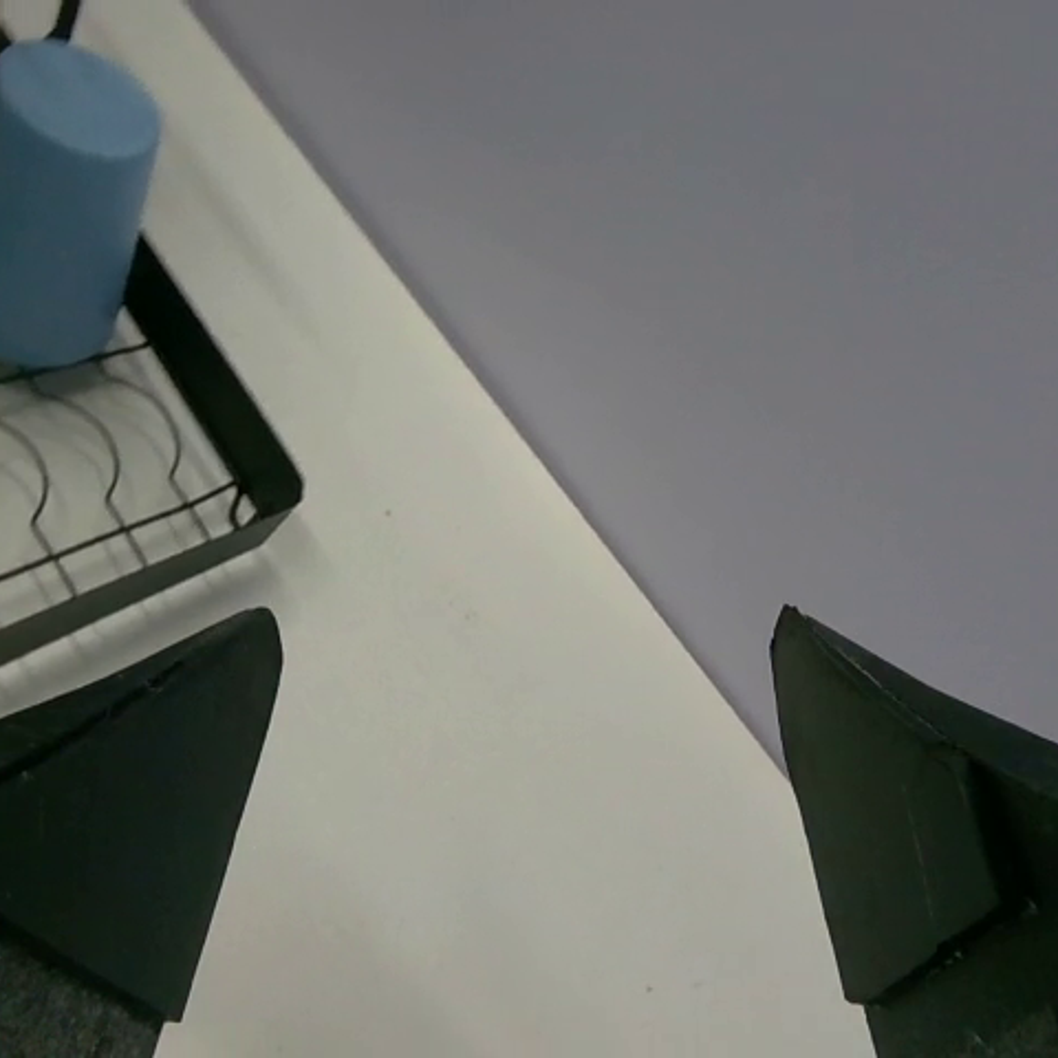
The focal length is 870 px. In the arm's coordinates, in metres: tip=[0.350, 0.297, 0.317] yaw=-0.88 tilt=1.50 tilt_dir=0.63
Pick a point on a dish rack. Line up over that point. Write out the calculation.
Dish rack: pixel (23, 505)
Going straight down, the gripper lands at: (106, 908)
Offset right in the image ≈ -0.085 m
Offset up in the image ≈ 0.161 m
Image right, in the arm's axes = (cos(yaw), sin(yaw)) = (cos(-0.88), sin(-0.88)) = (0.637, -0.771)
Image up, in the arm's axes = (-sin(yaw), cos(yaw)) = (0.771, 0.637)
Move = offset right × image right + offset up × image up = -0.085 × (0.637, -0.771) + 0.161 × (0.771, 0.637) = (0.070, 0.168) m
New position = tip + move = (0.350, 0.297) + (0.070, 0.168) = (0.420, 0.465) m
Length of the move = √(0.070² + 0.168²) = 0.182 m
Lined up already (within 0.02 m)? 0.182 ≥ 0.02, so no
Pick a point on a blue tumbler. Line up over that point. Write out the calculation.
Blue tumbler: pixel (29, 252)
Going straight down, the gripper lands at: (106, 908)
Offset right in the image ≈ -0.118 m
Offset up in the image ≈ 0.234 m
Image right, in the arm's axes = (cos(yaw), sin(yaw)) = (cos(-0.88), sin(-0.88)) = (0.637, -0.771)
Image up, in the arm's axes = (-sin(yaw), cos(yaw)) = (0.771, 0.637)
Move = offset right × image right + offset up × image up = -0.118 × (0.637, -0.771) + 0.234 × (0.771, 0.637) = (0.105, 0.240) m
New position = tip + move = (0.350, 0.297) + (0.105, 0.240) = (0.455, 0.537) m
Length of the move = √(0.105² + 0.240²) = 0.262 m
Lined up already (within 0.02 m)? 0.262 ≥ 0.02, so no
